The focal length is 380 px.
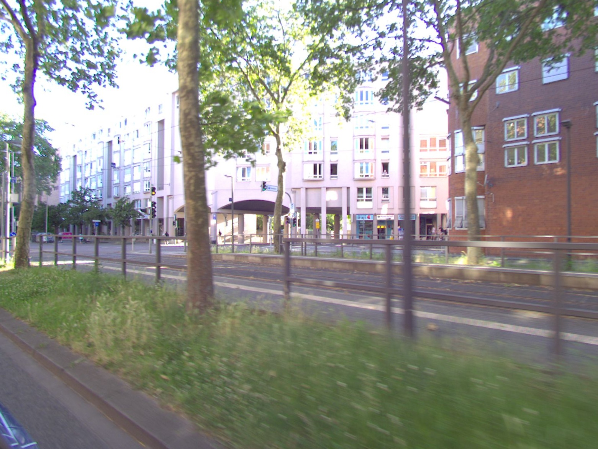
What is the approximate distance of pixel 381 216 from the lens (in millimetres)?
42934

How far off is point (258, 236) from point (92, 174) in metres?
35.1

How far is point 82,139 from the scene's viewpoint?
76463 millimetres

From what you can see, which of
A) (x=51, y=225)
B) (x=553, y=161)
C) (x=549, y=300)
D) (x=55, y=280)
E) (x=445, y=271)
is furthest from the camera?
(x=51, y=225)

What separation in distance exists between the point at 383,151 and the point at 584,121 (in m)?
21.4

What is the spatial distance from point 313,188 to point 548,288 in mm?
35259

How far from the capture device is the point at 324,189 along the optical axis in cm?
4384

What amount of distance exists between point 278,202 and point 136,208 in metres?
46.5

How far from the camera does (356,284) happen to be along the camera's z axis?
1033cm

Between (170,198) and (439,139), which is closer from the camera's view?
(439,139)

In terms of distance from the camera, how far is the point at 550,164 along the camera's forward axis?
24.2 meters

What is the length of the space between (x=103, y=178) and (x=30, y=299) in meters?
69.5

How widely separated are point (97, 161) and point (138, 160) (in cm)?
1612

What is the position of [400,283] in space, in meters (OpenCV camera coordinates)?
(2.87, 1.60, 10.77)

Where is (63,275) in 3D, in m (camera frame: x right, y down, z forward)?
(-5.58, 1.17, 9.08)

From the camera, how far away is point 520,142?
25.3m

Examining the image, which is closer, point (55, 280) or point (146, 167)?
point (55, 280)

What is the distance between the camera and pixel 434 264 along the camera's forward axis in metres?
12.7

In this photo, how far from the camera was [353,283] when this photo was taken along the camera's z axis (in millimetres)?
10559

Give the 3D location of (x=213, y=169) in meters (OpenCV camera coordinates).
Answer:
(-10.44, -6.51, 46.70)

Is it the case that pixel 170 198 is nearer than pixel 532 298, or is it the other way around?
pixel 532 298

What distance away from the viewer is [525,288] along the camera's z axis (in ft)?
32.6

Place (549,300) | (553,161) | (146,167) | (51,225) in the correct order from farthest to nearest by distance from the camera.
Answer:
(51,225)
(146,167)
(553,161)
(549,300)
